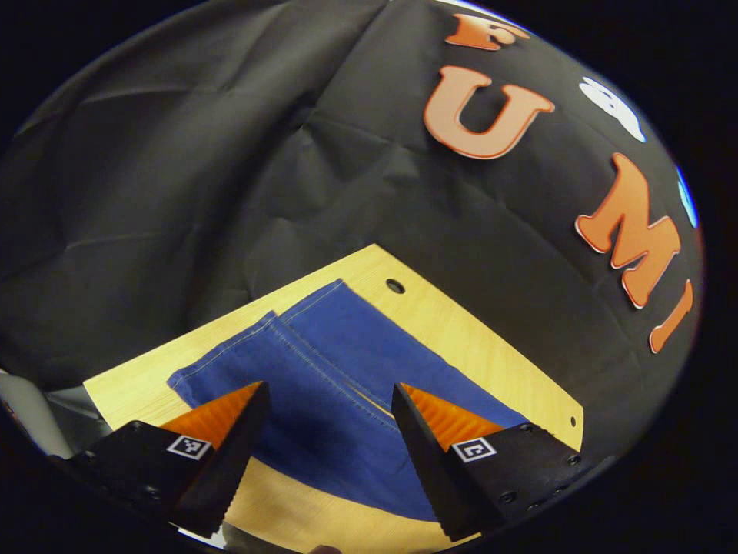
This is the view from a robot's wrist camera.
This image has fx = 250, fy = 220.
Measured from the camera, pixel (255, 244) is 79.5 centimetres away.
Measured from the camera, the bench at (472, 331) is 66.6 centimetres away.
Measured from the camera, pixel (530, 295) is 60.3 centimetres away.
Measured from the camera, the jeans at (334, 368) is 33.8 centimetres away.
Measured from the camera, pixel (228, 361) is 26.3 centimetres away.
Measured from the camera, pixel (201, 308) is 81.6 centimetres away.
